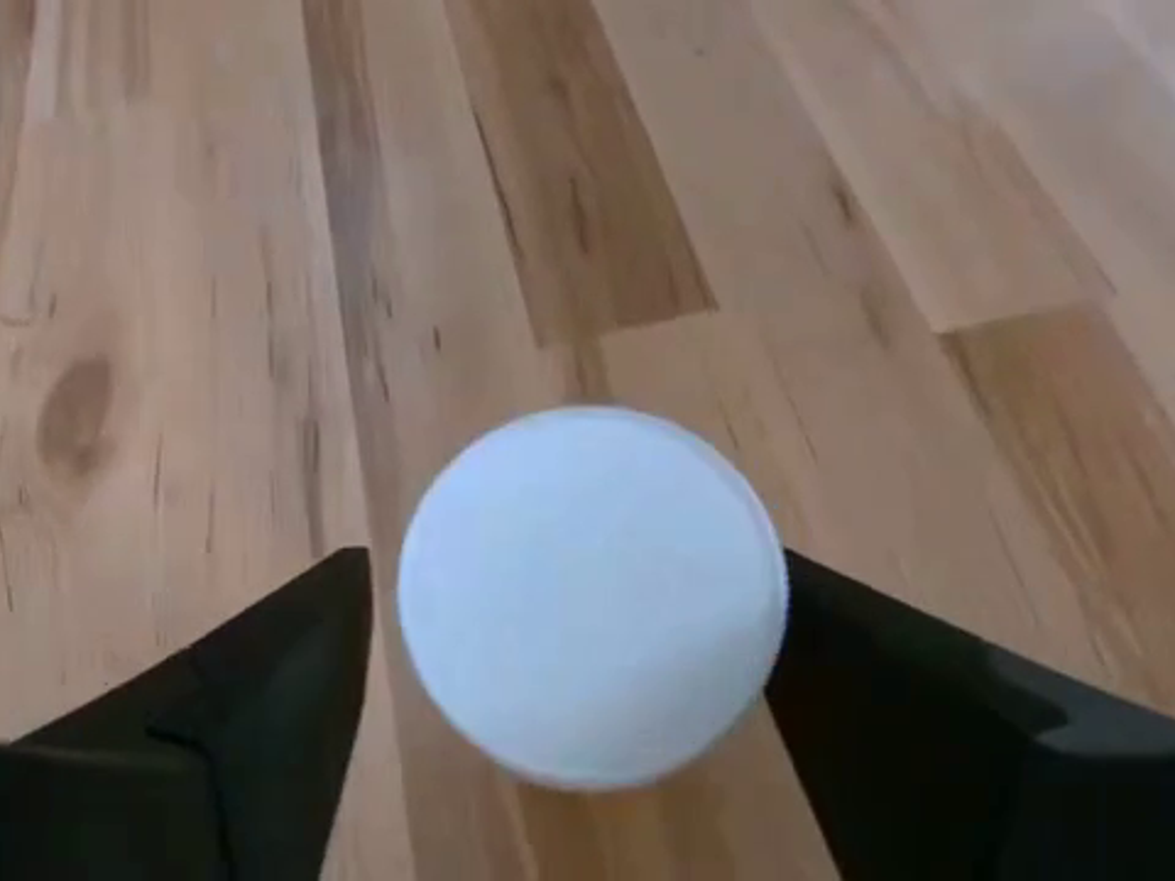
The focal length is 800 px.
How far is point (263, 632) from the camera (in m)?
0.077
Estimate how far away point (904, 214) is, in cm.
19.3
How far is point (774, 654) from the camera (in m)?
0.088
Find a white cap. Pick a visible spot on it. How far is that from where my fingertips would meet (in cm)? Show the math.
Where the fingertips would meet: pixel (573, 576), depth ≈ 10.9 cm
White cap: pixel (596, 595), depth ≈ 9.1 cm
Ahead = object depth - fingertip depth = 9.1 - 10.9 = -1.8 cm
Right of the fingertips ≈ 0.1 cm
Down from the fingertips ≈ -0.1 cm
Straight-line distance = sqrt(ahead^2 + right^2 + down^2) = sqrt((-1.8)^2 + 0.1^2 + (-0.1)^2) = 1.8 cm
